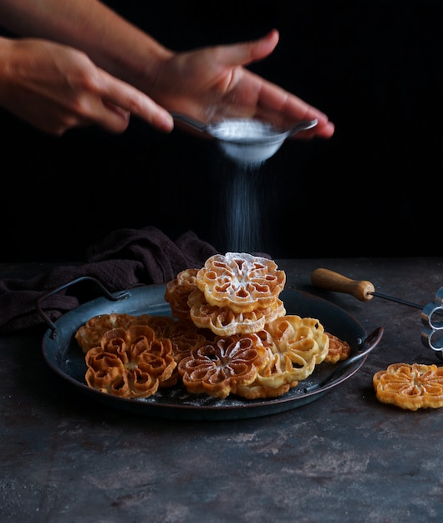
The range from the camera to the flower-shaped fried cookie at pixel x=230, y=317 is 100.5 cm.
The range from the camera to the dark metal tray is 98.9 cm.
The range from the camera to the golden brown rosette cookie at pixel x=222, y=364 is 99.2 cm.
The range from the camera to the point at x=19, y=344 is 112.2 cm.
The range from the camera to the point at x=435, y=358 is 107.3 cm.
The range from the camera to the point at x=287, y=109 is 120.7 cm.
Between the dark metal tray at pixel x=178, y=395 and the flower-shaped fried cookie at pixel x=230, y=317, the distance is 8.4 cm.
